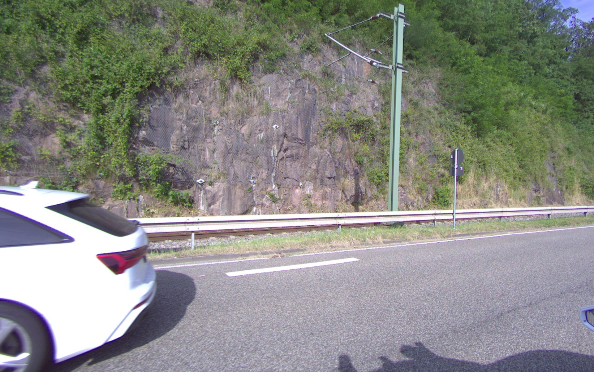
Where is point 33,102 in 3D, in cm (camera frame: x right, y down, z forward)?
(-984, -306, 1127)

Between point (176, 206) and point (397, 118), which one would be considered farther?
point (397, 118)

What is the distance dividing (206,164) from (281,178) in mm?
3982

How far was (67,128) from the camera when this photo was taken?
39.0ft

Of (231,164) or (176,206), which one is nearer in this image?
(176,206)

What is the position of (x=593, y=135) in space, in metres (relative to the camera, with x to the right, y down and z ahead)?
(46.46, -7.96, 48.12)

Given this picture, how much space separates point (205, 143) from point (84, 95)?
4.79 meters

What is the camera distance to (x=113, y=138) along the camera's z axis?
38.4 ft

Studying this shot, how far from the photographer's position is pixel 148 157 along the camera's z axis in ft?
40.9

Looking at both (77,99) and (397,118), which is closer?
(397,118)

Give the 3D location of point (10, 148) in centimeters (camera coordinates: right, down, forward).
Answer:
(-1024, -136, 1081)

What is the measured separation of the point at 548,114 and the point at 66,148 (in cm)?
4796

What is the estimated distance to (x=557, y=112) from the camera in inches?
1727

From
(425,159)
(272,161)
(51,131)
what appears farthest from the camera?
(425,159)

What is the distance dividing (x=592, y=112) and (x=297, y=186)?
6862cm

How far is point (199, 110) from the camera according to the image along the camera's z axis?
14248 millimetres

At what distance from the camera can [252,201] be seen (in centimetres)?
1475

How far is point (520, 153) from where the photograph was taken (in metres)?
30.4

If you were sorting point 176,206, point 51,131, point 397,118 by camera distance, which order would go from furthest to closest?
point 51,131 > point 397,118 > point 176,206

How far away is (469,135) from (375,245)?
2447cm

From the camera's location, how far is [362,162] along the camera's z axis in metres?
18.7

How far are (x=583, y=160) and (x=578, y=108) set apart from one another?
53.4 feet

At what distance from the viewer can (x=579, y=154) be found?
141ft
